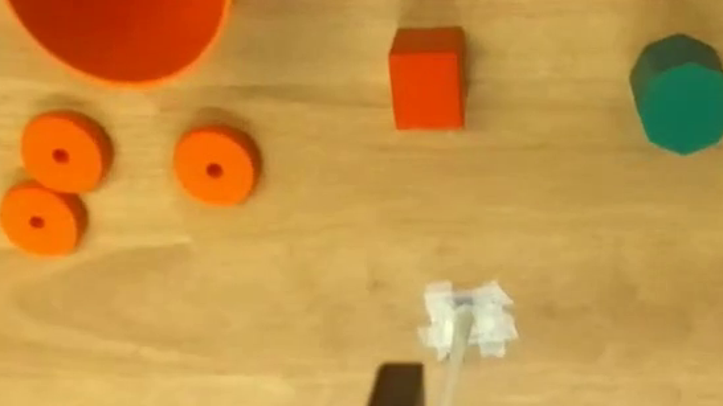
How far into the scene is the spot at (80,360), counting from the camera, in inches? 20.3
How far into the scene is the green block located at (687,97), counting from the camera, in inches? 14.6
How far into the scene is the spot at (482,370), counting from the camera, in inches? 19.2
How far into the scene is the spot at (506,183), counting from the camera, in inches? 17.4
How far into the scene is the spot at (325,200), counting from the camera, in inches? 18.0
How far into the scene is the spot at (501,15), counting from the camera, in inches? 16.1
